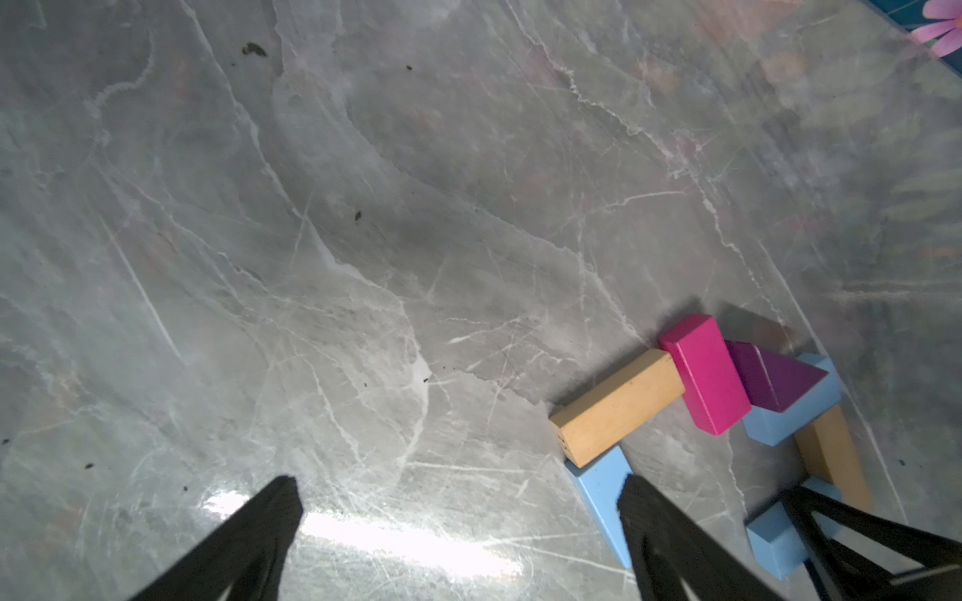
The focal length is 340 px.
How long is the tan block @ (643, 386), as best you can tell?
0.077m
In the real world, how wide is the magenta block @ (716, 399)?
0.031m
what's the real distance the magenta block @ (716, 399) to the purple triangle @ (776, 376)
0.031m
